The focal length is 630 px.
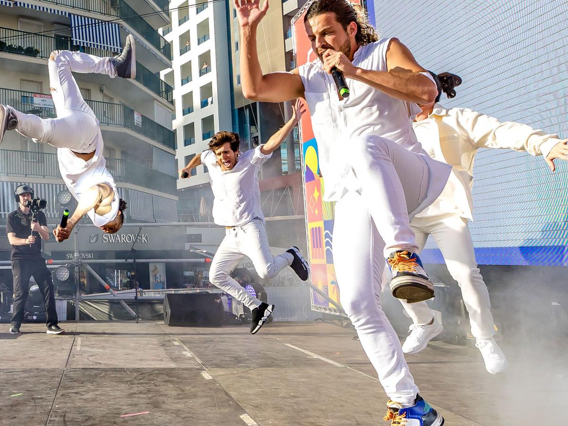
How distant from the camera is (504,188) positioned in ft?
20.8

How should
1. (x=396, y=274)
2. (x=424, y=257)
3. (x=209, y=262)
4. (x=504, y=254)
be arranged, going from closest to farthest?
(x=396, y=274) → (x=504, y=254) → (x=424, y=257) → (x=209, y=262)

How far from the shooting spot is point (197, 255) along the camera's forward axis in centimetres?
2281

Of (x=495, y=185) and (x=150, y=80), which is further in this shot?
(x=150, y=80)

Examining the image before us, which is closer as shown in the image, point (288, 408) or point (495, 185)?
point (288, 408)

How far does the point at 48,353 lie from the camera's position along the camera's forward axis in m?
6.74

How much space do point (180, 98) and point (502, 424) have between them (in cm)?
4570

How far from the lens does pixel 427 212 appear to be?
4.31 m

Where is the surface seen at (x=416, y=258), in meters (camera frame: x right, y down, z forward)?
(0.56, 0.20, 2.69)

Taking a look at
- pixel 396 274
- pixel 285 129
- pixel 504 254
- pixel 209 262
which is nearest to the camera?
pixel 396 274

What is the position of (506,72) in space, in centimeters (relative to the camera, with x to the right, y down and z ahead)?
(216, -136, 616)

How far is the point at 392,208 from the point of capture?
278 centimetres

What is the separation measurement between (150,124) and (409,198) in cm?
2955

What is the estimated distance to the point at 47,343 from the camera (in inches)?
303

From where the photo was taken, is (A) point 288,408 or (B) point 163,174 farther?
(B) point 163,174

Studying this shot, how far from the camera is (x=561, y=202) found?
18.2ft

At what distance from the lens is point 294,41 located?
38.9ft

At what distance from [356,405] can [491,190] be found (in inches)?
121

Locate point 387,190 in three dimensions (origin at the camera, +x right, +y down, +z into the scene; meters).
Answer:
(0.46, -0.10, 2.81)

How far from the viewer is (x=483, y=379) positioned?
5791mm

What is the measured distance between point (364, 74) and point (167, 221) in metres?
30.2

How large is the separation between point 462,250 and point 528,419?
1226 millimetres

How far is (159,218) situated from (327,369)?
26.2m
